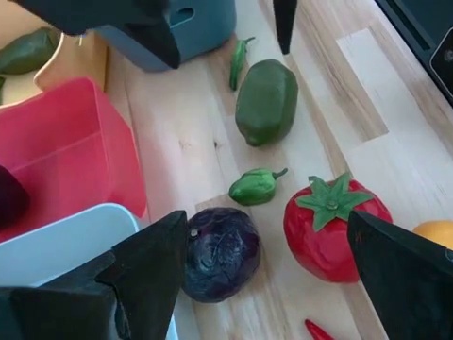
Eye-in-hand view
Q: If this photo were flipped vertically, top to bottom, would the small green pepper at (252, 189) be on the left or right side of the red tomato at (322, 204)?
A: Left.
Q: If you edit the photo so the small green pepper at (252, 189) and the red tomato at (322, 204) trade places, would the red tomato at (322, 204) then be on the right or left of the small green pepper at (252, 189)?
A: Left.
